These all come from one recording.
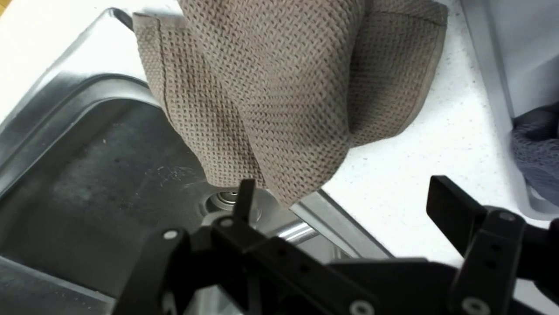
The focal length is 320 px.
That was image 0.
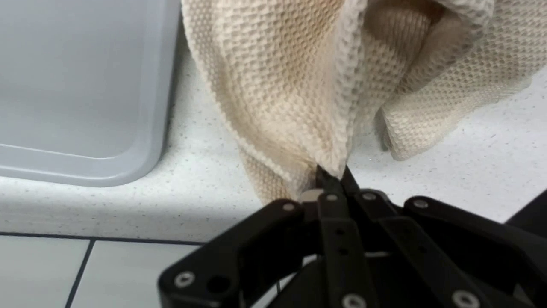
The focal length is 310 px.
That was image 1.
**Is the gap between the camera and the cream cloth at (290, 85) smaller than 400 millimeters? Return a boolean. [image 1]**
True

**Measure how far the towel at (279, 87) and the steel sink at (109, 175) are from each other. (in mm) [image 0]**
approx 411 millimeters

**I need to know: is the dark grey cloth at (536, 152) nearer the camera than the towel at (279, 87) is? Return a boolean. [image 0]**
False

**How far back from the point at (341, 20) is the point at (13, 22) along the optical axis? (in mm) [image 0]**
Approximately 63 millimeters.

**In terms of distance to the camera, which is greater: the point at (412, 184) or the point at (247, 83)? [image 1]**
The point at (412, 184) is farther.

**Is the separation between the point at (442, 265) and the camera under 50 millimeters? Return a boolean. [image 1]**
False

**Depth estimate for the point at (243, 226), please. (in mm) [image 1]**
About 109 millimeters from the camera.

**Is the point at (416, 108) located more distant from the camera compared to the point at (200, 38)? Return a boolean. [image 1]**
True

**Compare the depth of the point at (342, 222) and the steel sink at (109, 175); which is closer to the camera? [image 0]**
That's the point at (342, 222).

